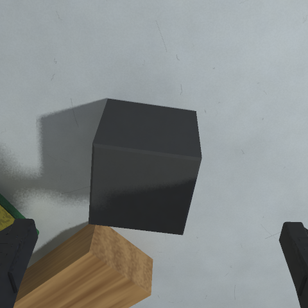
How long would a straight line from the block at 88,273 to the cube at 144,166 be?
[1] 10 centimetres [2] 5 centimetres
[1] 10 centimetres
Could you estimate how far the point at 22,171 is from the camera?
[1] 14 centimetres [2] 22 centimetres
[2] 22 centimetres
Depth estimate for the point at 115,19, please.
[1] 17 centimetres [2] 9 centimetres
[1] 17 centimetres
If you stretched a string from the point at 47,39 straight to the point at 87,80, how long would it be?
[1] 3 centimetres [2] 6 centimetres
[1] 3 centimetres
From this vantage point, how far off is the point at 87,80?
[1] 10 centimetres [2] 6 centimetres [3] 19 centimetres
[3] 19 centimetres
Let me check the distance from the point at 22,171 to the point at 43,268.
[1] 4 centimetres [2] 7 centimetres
[2] 7 centimetres
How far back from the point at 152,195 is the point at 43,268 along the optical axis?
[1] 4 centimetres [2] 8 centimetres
[2] 8 centimetres
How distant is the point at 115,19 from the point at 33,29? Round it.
4 centimetres.
